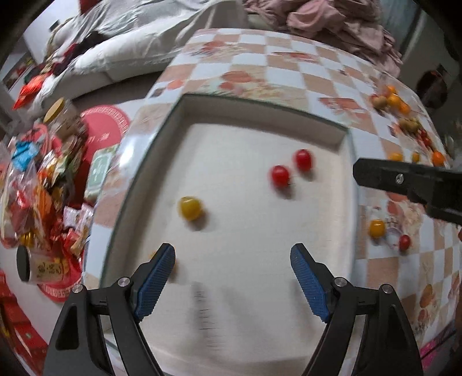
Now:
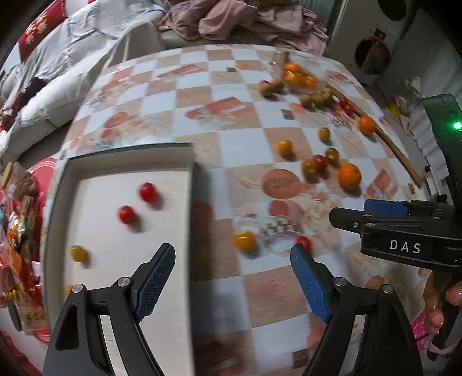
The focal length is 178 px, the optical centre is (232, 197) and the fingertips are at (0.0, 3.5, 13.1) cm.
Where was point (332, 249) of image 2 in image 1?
[415, 252]
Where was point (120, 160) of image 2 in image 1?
[256, 116]
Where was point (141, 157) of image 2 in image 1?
[284, 122]
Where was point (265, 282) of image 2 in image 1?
[379, 268]
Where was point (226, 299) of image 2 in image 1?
[355, 280]
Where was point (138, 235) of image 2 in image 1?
[289, 202]
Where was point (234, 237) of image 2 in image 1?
[371, 223]
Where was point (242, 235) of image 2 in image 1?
[377, 222]
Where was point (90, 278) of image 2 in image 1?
[203, 244]
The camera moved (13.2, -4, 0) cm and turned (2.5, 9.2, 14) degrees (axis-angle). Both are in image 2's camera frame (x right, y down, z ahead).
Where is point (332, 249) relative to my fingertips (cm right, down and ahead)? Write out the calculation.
Same point in image 1: (415, 252)
Lens distortion: too large to triangulate
Estimated depth ≈ 18.6 cm
Right of the camera ≈ 12.1 cm
Down from the camera ≈ 6.3 cm
Offset = (right, down, depth) - fingertips = (12.1, 6.3, 18.6) - (0.0, 3.5, 13.1) = (12.1, 2.8, 5.5) cm
Would closing now pinch that exact spot? no
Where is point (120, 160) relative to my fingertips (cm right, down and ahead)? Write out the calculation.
Same point in image 1: (256, 116)
Lens distortion: too large to triangulate
Estimated depth ≈ 20.3 cm
Right of the camera ≈ -15.3 cm
Down from the camera ≈ -5.0 cm
Offset = (right, down, depth) - fingertips = (-15.3, -5.0, 20.3) - (0.0, 3.5, 13.1) = (-15.3, -8.5, 7.2) cm
Would closing now pinch that exact spot? no
